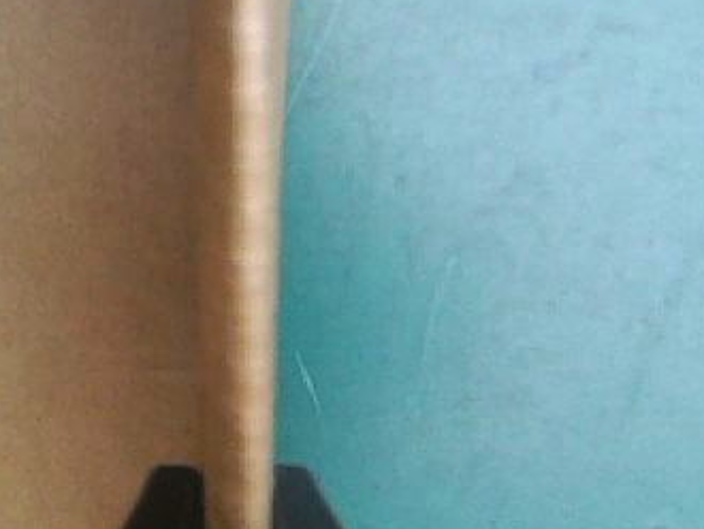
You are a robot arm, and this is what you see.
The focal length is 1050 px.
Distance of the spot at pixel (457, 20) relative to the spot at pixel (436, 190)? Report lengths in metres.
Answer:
0.031 metres
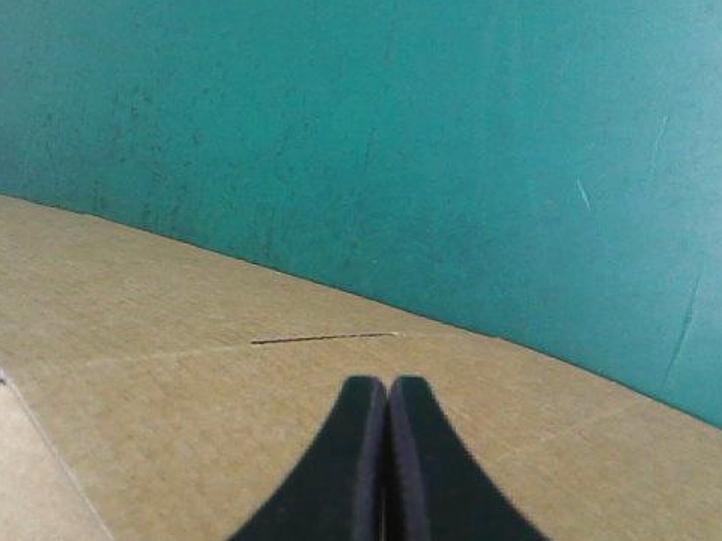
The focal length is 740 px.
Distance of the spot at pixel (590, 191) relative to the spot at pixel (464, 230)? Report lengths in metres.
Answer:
0.050 metres
